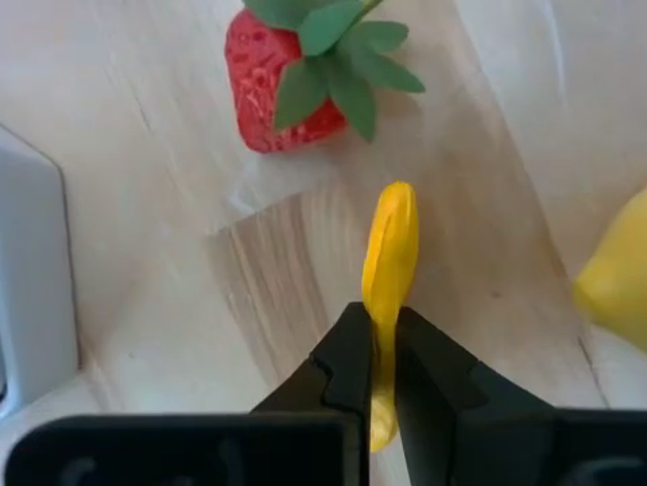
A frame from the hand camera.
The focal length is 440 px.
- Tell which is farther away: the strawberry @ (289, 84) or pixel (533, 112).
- Pixel (533, 112).
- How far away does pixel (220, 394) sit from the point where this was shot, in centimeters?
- Approximately 13.0 centimeters.
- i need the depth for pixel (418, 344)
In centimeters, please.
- Approximately 8.0 centimeters.
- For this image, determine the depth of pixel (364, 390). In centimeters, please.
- Approximately 6.4 centimeters.
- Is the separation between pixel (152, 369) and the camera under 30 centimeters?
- Yes.
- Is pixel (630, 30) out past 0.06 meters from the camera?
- Yes.
